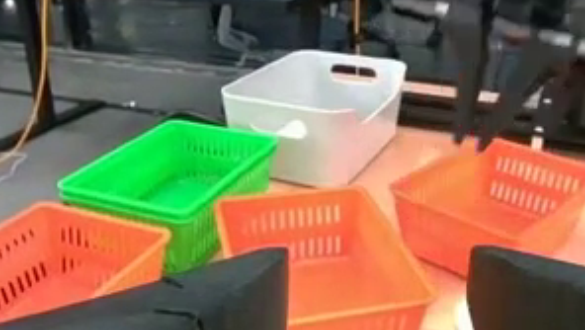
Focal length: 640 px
The distance from the camera to the spot at pixel (271, 78) exceeds that to the spot at pixel (265, 115) by 10.6 cm.
The distance of the spot at pixel (271, 78) from the spot at pixel (321, 295) is about 31.4 cm.
Measured point to point, the spot at pixel (291, 184) and the spot at pixel (265, 115) are 7.5 cm apart.
The estimated depth of the spot at pixel (196, 22) from the camera is 352.8 cm.
In this image, the depth of the spot at pixel (214, 141) is roughly 59.3 cm.
From where the picture was taken, the spot at pixel (244, 62) is about 310.9 cm away.
